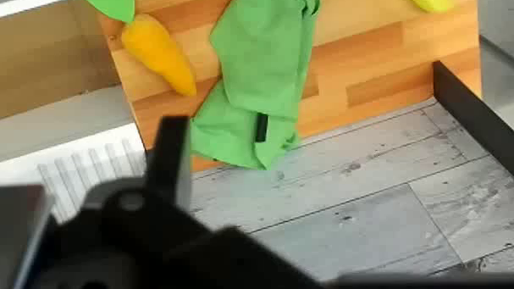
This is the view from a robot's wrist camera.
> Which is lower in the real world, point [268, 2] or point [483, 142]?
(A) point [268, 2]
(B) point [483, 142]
A
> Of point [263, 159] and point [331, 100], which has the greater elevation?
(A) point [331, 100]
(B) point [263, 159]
B
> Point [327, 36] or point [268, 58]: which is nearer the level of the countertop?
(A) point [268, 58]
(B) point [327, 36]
B
